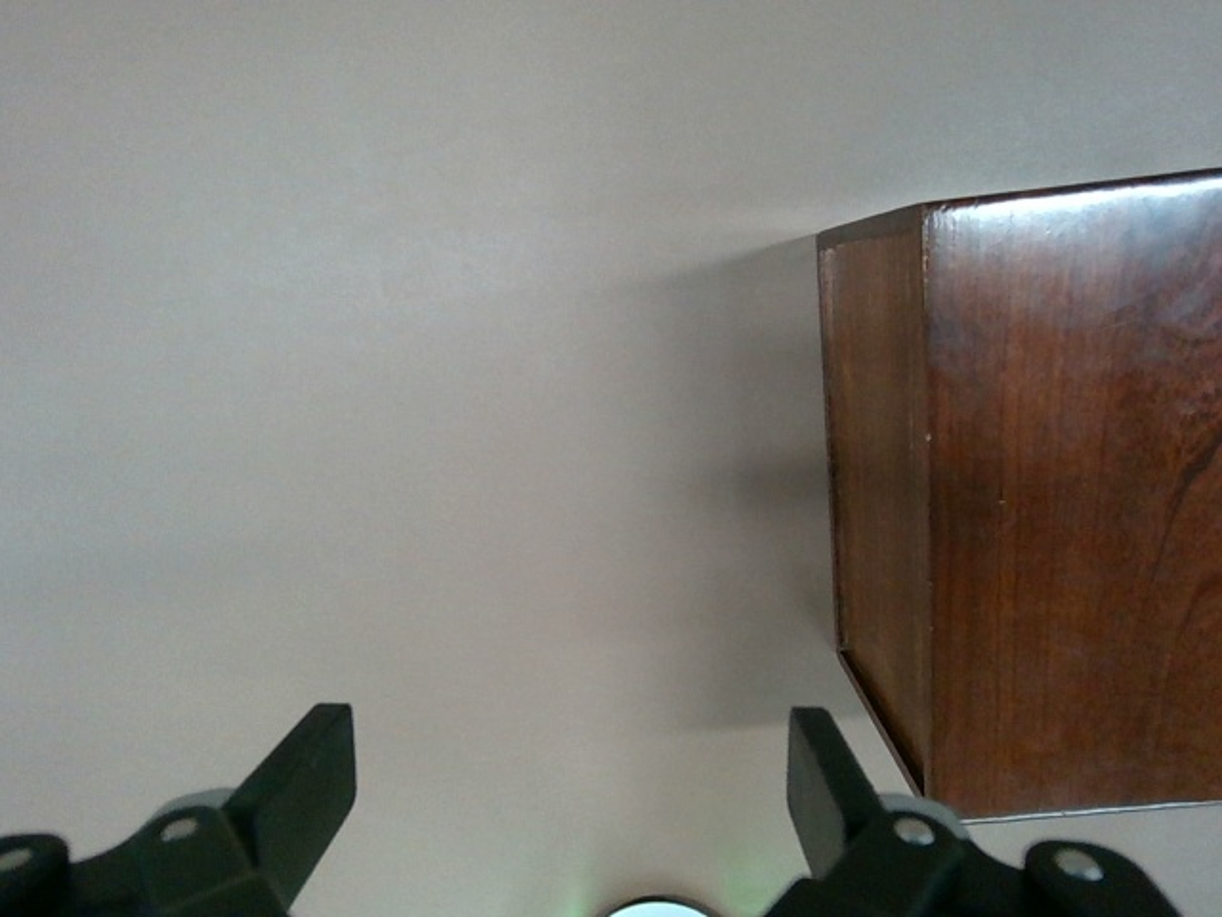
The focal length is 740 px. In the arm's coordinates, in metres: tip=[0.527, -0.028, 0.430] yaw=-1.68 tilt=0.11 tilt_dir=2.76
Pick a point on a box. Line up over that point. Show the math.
Box: pixel (1041, 497)
Going straight down, the gripper lands at: (621, 437)
Gap right in the image ≈ 0.221 m
Gap up in the image ≈ 0.000 m
Image right, in the arm's axes = (cos(yaw), sin(yaw)) = (cos(-1.68), sin(-1.68)) = (-0.109, -0.994)
Image up, in the arm's axes = (-sin(yaw), cos(yaw)) = (0.994, -0.109)
Move = gap right · image right + gap up · image up = 0.221 · (-0.109, -0.994) + 0.000 · (0.994, -0.109) = (-0.024, -0.220) m
Target = tip + move = (0.527, -0.028) + (-0.024, -0.220) = (0.503, -0.248) m
Length of the move = √((-0.024)² + (-0.220)²) = 0.221 m
Lined up to begin with (within 0.02 m)? 0.221 ≥ 0.02, so no
